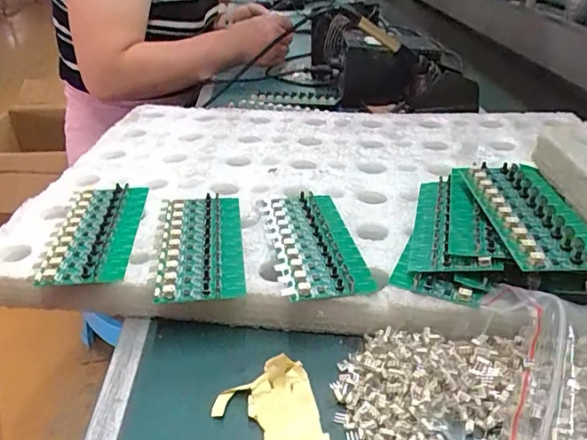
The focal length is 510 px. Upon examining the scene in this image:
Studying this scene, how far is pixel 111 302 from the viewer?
0.375m

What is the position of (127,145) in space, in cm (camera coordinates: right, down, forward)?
(-18.7, -8.4, 57.4)

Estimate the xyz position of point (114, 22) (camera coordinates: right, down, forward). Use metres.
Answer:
(-0.290, -0.319, 0.821)

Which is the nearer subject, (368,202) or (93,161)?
(368,202)

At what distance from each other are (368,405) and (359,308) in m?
0.068

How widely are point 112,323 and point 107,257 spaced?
887 millimetres

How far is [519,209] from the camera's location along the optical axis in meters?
0.379

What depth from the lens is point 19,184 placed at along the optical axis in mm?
1648

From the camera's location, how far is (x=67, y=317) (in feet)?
4.574

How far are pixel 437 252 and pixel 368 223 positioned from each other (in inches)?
3.17

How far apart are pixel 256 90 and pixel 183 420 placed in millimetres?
606

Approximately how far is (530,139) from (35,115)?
185.5 centimetres

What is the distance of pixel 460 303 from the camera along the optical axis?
0.341 metres

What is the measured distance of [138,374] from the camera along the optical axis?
0.336 meters

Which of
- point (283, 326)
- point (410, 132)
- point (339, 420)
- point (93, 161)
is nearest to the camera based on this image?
point (339, 420)

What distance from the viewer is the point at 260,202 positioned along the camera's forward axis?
1.501 feet

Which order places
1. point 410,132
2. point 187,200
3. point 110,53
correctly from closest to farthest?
point 187,200 < point 410,132 < point 110,53

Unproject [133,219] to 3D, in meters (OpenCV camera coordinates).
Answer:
(-0.136, 0.000, 0.434)

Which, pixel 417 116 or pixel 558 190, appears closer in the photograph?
pixel 558 190

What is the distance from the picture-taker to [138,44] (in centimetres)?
87.9

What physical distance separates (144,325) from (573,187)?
0.337 metres

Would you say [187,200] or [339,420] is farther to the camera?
[187,200]

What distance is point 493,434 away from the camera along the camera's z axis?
0.945ft
